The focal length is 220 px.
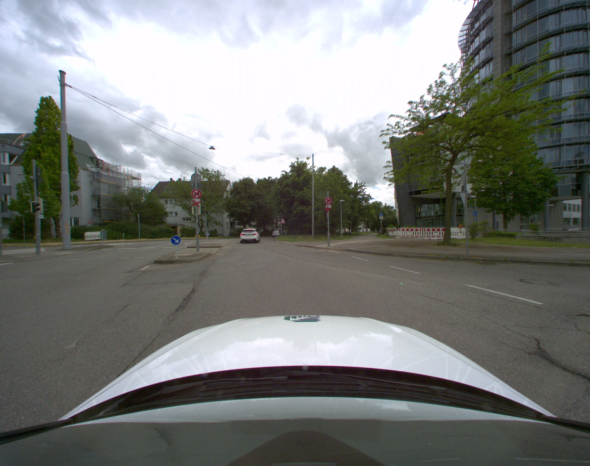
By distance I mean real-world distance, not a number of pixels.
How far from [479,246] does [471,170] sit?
6.34m

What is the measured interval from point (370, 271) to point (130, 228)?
3622 centimetres

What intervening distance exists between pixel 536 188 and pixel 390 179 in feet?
52.9

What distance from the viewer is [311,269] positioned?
7.80 meters

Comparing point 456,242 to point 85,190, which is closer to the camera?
point 456,242

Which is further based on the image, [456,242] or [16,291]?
[456,242]

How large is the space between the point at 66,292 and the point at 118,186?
127ft

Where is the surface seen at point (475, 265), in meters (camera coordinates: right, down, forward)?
(6.86, 1.30, 8.59)

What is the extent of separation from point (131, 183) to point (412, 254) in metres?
44.4

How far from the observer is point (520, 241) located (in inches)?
577

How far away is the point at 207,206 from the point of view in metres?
44.6

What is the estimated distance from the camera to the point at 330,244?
17.9 metres

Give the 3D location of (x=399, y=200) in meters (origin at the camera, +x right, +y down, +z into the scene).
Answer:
(15.33, -4.73, 33.68)

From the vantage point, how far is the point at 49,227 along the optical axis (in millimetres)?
26513

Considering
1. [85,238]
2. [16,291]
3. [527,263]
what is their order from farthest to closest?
1. [85,238]
2. [527,263]
3. [16,291]

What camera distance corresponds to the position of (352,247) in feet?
49.2

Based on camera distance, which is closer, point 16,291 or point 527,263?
point 16,291

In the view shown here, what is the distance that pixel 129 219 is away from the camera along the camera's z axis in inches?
1463

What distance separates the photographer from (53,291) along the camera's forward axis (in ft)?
18.2

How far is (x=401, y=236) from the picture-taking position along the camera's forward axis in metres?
23.6

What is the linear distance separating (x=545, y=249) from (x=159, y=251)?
72.7ft

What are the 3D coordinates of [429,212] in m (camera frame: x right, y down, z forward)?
(24.67, -3.58, 41.64)

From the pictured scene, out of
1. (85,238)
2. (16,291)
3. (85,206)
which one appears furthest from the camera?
(85,206)
